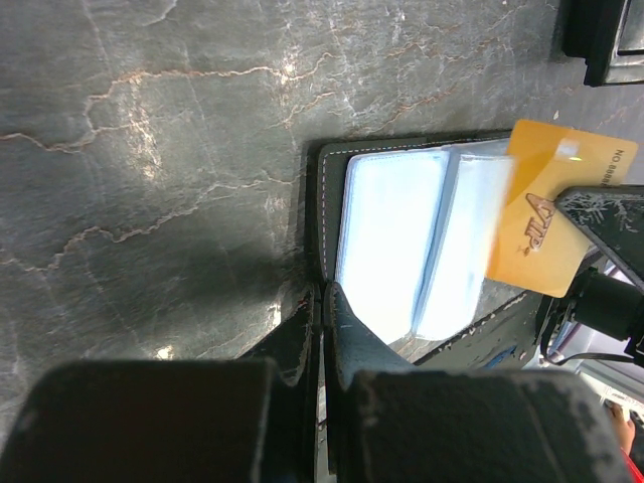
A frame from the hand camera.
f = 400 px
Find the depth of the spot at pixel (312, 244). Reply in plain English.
The camera is separated from the spot at pixel (312, 244) by 14.8 centimetres.
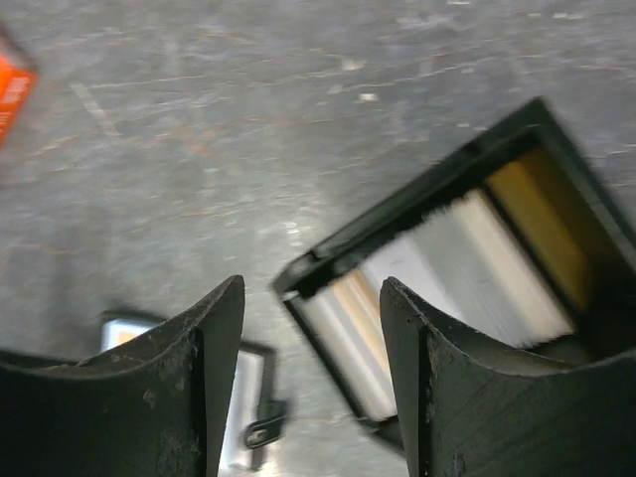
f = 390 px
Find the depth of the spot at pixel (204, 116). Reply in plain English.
The camera is separated from the spot at pixel (204, 116) by 29.7 centimetres.
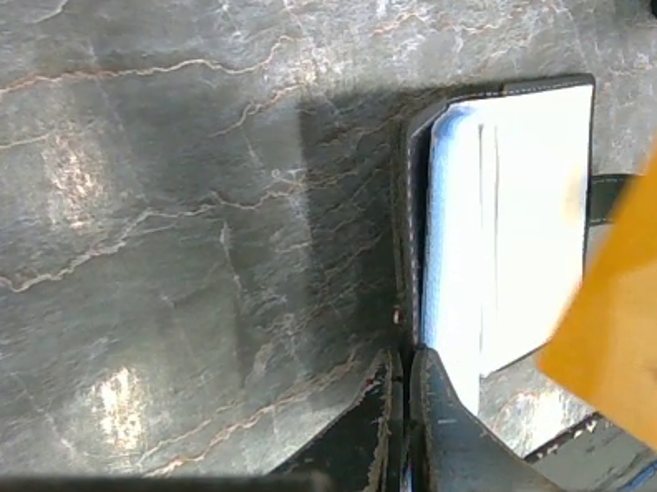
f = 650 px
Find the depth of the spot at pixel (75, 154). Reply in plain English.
The camera is separated from the spot at pixel (75, 154) by 13.9 centimetres.
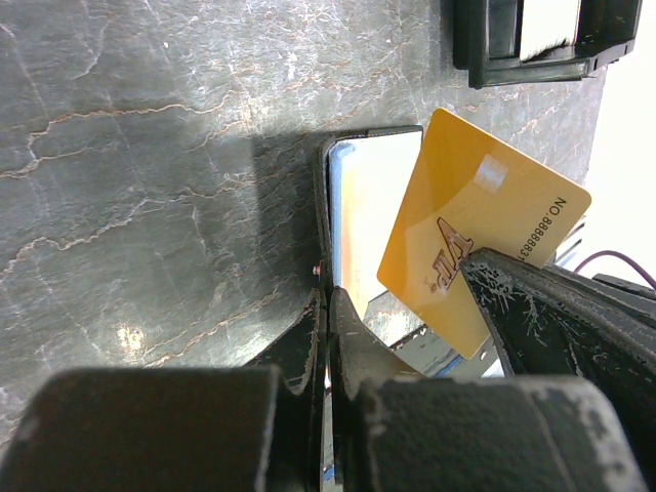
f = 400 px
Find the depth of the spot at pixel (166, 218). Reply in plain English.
The camera is separated from the spot at pixel (166, 218) by 14.8 centimetres.
